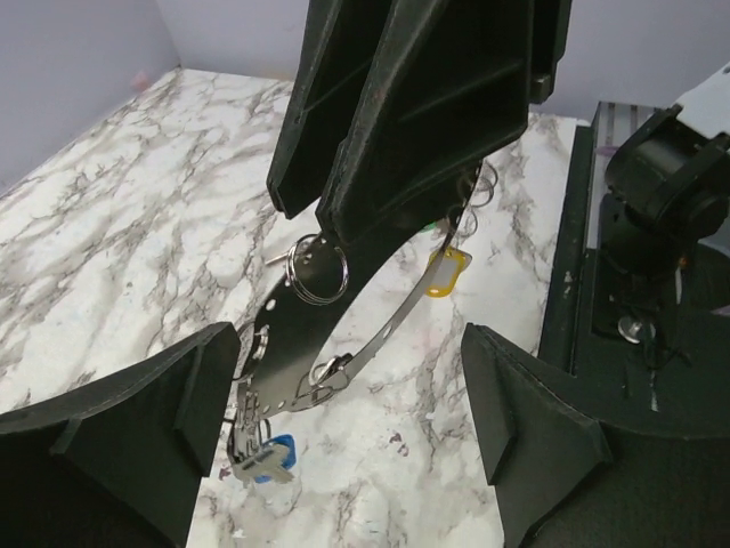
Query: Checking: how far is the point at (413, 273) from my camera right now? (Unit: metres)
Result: About 0.463 m
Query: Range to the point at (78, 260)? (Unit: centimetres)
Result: About 50.8 cm
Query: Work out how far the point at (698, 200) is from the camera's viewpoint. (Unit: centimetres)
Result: About 33.4 cm
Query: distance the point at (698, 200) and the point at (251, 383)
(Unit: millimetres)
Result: About 351 mm
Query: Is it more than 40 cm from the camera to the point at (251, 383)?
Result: Nope
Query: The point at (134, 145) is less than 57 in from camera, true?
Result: Yep
